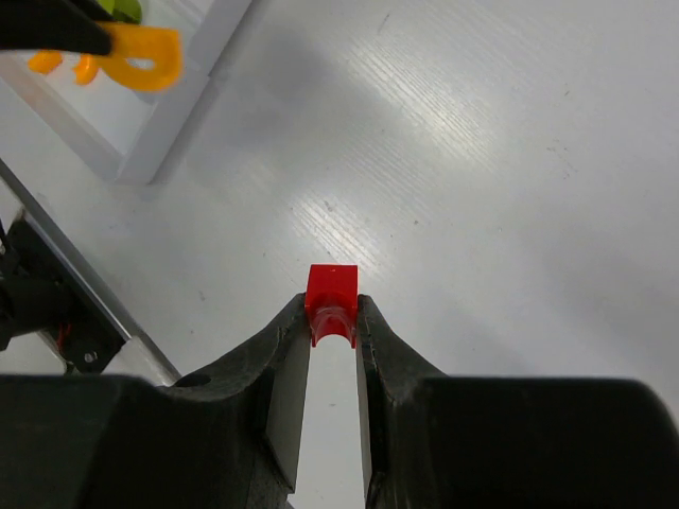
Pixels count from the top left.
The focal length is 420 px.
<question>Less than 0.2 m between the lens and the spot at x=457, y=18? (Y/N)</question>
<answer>N</answer>
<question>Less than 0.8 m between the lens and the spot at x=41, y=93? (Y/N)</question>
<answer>Y</answer>
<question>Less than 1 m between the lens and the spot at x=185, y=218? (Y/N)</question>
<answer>Y</answer>
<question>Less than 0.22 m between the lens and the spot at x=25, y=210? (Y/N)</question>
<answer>N</answer>
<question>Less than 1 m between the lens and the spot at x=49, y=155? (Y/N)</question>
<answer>Y</answer>
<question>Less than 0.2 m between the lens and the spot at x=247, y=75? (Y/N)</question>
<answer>N</answer>
